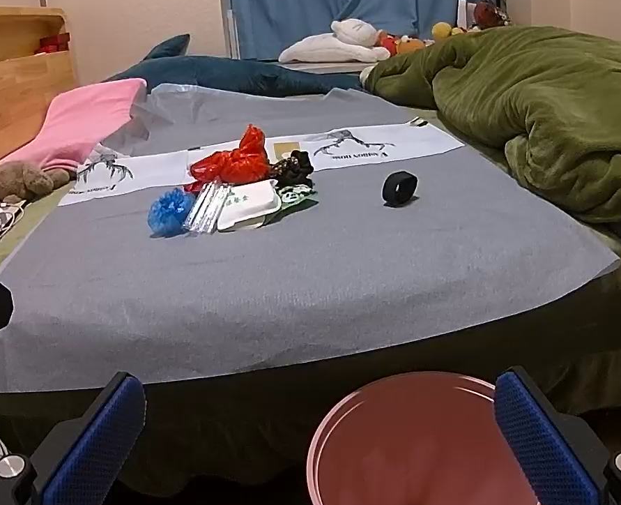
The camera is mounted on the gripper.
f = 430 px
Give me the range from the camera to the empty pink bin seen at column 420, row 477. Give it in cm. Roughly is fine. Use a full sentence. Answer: From the lens, the empty pink bin seen at column 420, row 477 is about 53 centimetres away.
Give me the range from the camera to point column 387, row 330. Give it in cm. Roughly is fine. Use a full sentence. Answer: From the lens, point column 387, row 330 is about 44 centimetres away.
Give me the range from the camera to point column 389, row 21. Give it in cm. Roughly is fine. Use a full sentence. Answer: From the lens, point column 389, row 21 is about 209 centimetres away.
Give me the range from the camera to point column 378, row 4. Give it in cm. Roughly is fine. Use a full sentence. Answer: From the lens, point column 378, row 4 is about 210 centimetres away.
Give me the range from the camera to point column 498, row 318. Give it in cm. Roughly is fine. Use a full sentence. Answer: From the lens, point column 498, row 318 is about 44 centimetres away.
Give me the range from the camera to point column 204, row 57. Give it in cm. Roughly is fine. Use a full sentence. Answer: From the lens, point column 204, row 57 is about 152 centimetres away.
